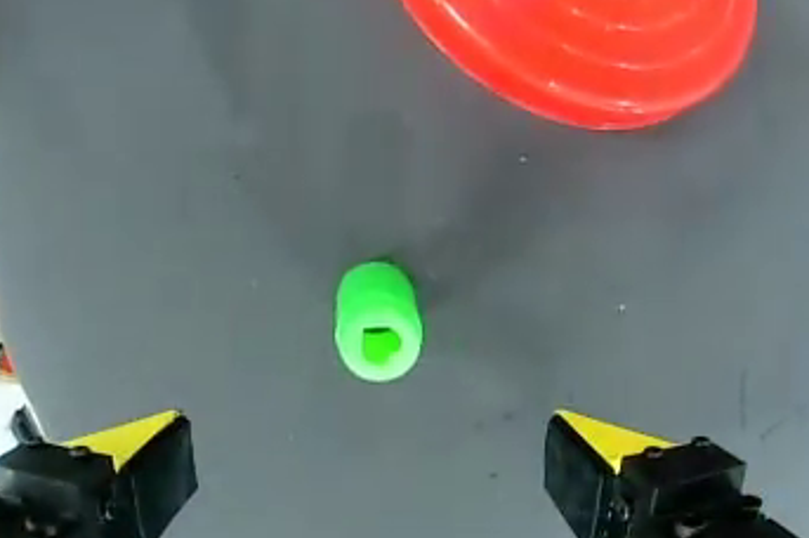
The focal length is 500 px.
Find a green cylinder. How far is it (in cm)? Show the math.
Pixel: (376, 319)
Edge pixels: (336, 320), (421, 320)
Apparent size = 421 − 336 = 85 px
Actual size ≈ 2.2 cm
Depth = focal length × actual size ÷ apparent size = 500 × 2.2 ÷ 85 = 12.9 cm
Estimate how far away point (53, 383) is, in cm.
18.6
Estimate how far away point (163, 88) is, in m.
0.171
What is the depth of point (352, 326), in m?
0.127
